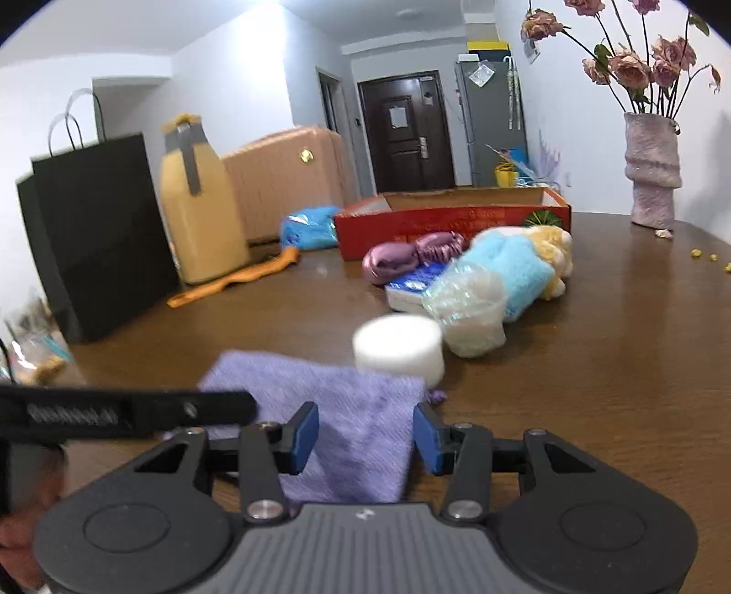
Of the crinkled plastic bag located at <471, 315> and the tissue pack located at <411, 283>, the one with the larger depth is the tissue pack.
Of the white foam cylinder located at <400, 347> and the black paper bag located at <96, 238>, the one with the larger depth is the black paper bag.
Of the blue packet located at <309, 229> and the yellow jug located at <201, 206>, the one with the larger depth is the blue packet.
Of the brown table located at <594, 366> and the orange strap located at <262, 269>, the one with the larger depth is the orange strap.
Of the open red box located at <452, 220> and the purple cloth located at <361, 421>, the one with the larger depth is the open red box.
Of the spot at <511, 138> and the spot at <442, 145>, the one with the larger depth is the spot at <442, 145>.
